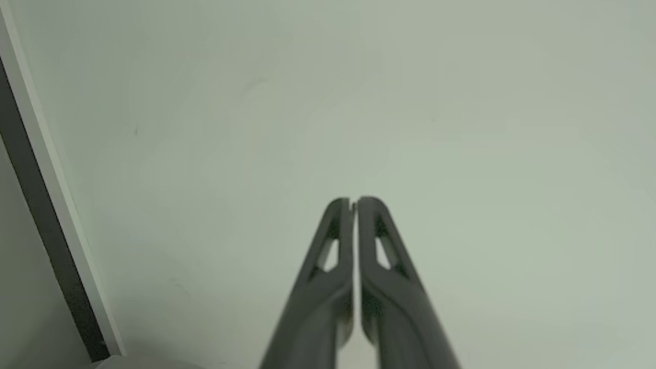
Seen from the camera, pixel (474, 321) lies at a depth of 78.5 centimeters.
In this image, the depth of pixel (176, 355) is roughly 86.0 centimeters.
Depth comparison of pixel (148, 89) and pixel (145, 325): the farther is pixel (145, 325).
